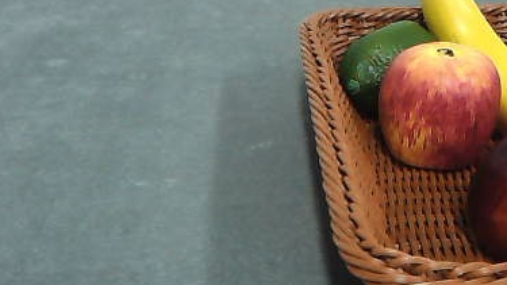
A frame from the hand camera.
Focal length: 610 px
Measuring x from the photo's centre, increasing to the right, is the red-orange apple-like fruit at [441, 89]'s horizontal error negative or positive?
Positive.
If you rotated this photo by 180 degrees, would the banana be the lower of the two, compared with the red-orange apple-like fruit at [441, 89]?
Yes.
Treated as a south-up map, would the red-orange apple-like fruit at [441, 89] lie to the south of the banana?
No.
